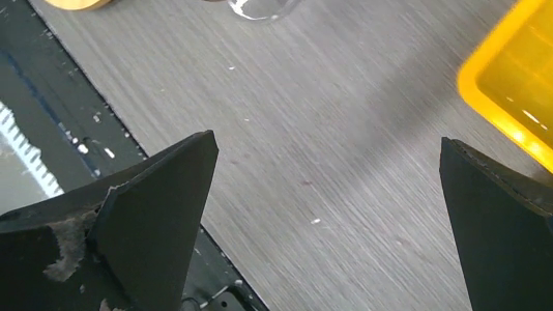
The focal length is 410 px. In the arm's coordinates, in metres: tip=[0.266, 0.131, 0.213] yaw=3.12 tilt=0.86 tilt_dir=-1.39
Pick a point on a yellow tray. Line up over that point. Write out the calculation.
Yellow tray: pixel (532, 77)
Where the gripper would land: (384, 110)
Error right in the picture ≈ 0.114 m
Error up in the picture ≈ 0.028 m
Picture right, in the arm's axes = (cos(yaw), sin(yaw)) = (cos(3.12), sin(3.12)) = (-1.000, 0.022)
Picture up, in the arm's axes = (-sin(yaw), cos(yaw)) = (-0.022, -1.000)
Move = error right * picture right + error up * picture up = 0.114 * (-1.000, 0.022) + 0.028 * (-0.022, -1.000) = (-0.115, -0.025) m
Goal = tip + move = (0.266, 0.131) + (-0.115, -0.025) = (0.151, 0.106) m
Length of the move = sqrt((-0.115)^2 + (-0.025)^2) = 0.118 m
Lined up before moving (within 0.02 m)? 0.118 >= 0.02, so no
